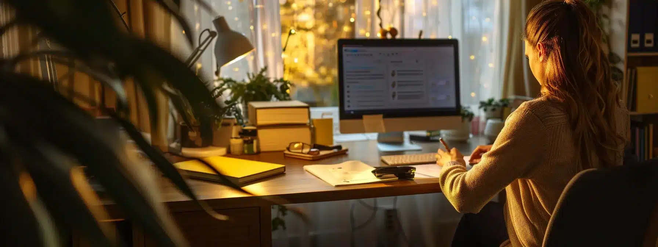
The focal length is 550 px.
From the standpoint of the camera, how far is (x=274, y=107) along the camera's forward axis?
215 centimetres

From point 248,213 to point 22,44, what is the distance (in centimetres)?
119

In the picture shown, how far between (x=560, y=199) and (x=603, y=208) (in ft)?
0.31

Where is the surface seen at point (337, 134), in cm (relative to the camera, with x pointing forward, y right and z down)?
(320, 5, 6)

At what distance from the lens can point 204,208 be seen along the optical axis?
1.22ft

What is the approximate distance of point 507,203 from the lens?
55.4 inches

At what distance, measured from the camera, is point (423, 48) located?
7.25 ft

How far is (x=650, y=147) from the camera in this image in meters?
2.76

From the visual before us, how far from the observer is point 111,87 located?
31 cm

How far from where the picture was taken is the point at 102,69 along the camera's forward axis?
0.25 metres

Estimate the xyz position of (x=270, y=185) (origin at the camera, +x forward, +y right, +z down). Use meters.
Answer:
(1.58, -0.17, 0.18)

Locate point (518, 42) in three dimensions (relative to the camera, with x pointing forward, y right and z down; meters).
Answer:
(3.22, 1.10, -0.47)

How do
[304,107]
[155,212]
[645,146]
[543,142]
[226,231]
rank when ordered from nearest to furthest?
[155,212] < [543,142] < [226,231] < [304,107] < [645,146]

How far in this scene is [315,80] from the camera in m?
3.21

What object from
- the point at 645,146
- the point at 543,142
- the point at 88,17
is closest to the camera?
the point at 88,17

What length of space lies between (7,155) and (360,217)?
276cm

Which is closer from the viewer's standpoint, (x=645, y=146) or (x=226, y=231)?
(x=226, y=231)

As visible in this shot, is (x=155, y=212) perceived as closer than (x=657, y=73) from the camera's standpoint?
Yes

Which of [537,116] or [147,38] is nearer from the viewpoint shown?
[147,38]

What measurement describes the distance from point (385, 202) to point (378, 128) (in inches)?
37.9

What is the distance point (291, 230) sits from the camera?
279cm

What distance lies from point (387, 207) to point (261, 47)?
3.57ft

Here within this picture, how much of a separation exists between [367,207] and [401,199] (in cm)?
21
